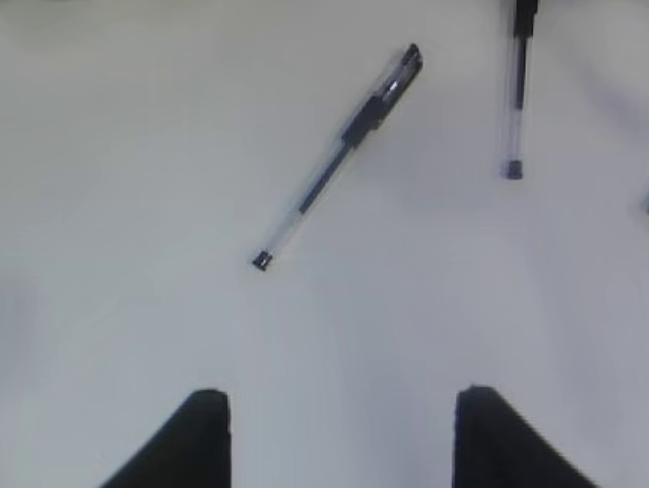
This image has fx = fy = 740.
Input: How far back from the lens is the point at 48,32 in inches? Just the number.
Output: 15.8
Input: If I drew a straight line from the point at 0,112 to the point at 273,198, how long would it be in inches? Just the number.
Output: 5.8
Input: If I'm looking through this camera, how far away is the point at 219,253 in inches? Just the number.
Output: 15.1
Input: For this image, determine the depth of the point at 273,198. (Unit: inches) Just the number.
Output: 15.4
